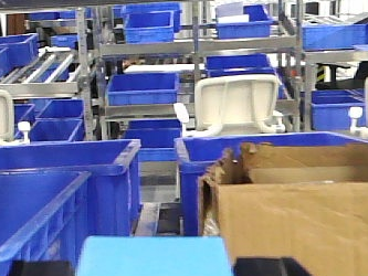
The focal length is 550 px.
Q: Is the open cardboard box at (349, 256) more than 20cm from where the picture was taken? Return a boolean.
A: True
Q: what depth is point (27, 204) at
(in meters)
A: Roughly 0.73m.
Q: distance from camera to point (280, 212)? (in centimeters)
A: Roughly 43cm.
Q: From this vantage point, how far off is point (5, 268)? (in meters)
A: Roughly 0.37m.
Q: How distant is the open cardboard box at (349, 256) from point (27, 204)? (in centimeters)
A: Roughly 46cm.
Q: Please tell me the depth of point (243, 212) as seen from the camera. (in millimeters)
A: Roughly 436mm.
